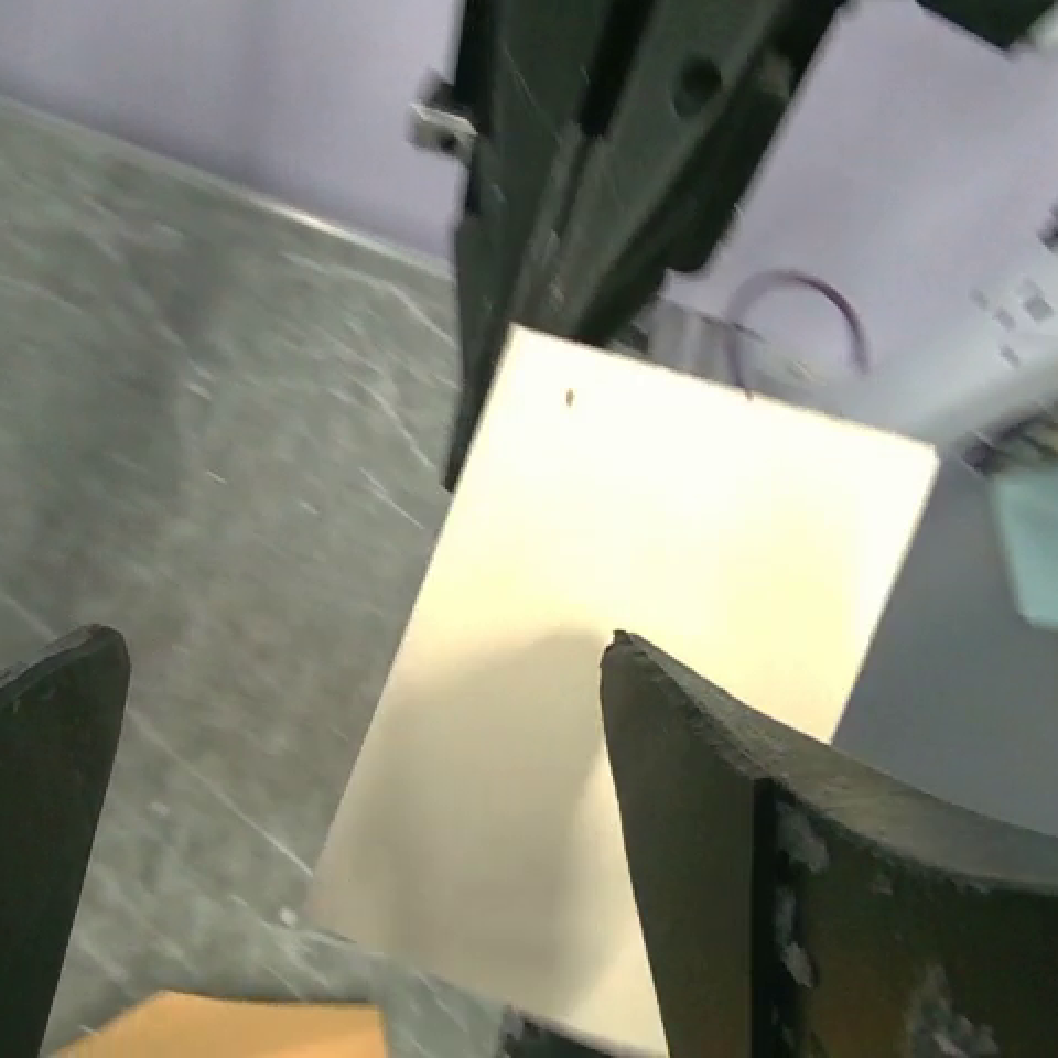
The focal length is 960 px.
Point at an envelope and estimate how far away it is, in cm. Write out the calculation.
Location: (684, 512)
Endpoints: (505, 1002), (730, 389)
Size in the image = sqrt((730 - 505)^2 + (1002 - 389)^2) = 653 px
Physical size ≈ 11.0 cm
Depth = focal length * physical size / size in the image = 960 * 11.0 / 653 = 16.2 cm
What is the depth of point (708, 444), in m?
0.15
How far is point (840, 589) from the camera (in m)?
0.15
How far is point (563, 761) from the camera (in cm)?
16.1
